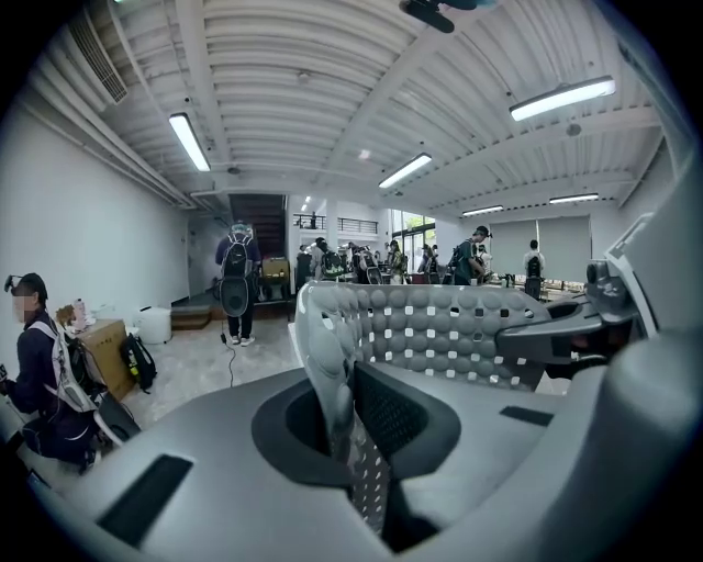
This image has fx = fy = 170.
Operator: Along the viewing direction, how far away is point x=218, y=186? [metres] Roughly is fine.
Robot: around 2.5 meters
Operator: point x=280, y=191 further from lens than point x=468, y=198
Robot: nope
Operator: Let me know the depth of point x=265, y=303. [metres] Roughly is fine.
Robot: around 3.0 meters
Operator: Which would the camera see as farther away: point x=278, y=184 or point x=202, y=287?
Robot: point x=202, y=287
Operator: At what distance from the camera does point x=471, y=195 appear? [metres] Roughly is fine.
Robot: around 3.7 meters
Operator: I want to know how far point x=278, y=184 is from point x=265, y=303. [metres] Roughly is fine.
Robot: around 2.4 meters
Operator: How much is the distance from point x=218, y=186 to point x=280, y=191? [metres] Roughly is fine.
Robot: around 1.3 meters
